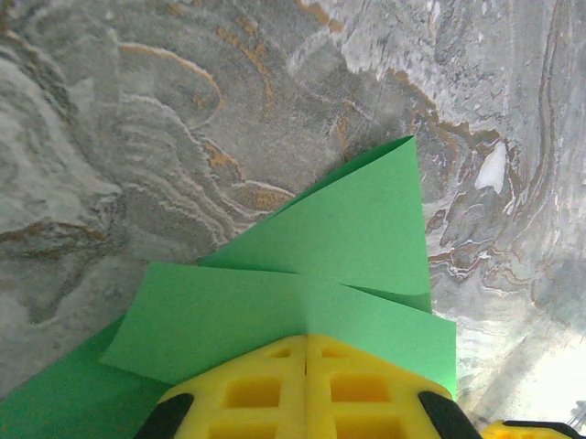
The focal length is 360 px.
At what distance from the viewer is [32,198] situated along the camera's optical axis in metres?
0.049

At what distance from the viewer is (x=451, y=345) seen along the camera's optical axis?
117mm

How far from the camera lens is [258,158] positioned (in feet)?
0.225

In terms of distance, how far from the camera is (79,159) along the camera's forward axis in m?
0.051

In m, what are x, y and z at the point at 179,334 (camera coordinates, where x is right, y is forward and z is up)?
(-0.022, 0.067, -0.021)

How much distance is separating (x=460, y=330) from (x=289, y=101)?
13.4 cm

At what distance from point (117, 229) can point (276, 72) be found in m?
0.038

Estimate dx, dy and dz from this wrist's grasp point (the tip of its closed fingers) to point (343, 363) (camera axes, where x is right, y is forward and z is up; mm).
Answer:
(8, -19, 5)

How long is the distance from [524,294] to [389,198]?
0.151m

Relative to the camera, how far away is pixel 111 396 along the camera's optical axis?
62mm

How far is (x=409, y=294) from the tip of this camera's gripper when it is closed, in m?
0.037

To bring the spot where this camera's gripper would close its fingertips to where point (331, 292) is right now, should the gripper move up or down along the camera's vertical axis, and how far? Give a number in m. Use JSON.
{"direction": "up", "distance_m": 0.018}

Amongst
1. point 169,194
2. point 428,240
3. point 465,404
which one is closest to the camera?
point 169,194

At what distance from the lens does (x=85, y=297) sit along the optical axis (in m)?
0.057

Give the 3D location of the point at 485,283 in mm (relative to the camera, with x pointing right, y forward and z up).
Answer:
(82, 156, -28)

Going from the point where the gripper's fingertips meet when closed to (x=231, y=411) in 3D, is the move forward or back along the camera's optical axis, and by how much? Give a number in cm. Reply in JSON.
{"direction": "back", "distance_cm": 3.4}

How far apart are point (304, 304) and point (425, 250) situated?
44 millimetres

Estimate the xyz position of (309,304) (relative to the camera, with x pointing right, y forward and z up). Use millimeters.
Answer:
(3, 83, -20)

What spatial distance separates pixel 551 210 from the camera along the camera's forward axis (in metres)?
0.179

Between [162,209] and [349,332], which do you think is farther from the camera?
[349,332]

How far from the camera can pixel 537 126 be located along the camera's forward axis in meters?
0.138

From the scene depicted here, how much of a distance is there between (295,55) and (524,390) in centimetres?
31.1

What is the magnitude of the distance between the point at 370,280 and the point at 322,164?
0.035 meters

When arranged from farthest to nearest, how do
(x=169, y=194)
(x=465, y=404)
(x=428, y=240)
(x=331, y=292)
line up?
(x=465, y=404), (x=428, y=240), (x=331, y=292), (x=169, y=194)

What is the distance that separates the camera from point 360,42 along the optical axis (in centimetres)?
7.4

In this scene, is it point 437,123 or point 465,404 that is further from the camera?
point 465,404

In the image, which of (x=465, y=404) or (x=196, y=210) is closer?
(x=196, y=210)
